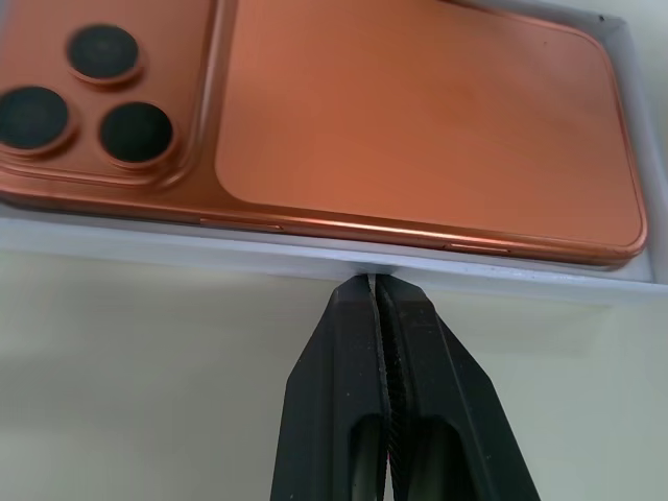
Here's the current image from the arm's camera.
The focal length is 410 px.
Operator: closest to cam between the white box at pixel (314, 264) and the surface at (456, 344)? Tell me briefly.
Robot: The surface at (456, 344).
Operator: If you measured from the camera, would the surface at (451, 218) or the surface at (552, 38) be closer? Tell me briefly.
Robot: Going with the surface at (451, 218).
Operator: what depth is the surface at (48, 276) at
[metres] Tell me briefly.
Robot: Approximately 0.096 m.
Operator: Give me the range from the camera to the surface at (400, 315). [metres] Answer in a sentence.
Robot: It's 0.074 m away.
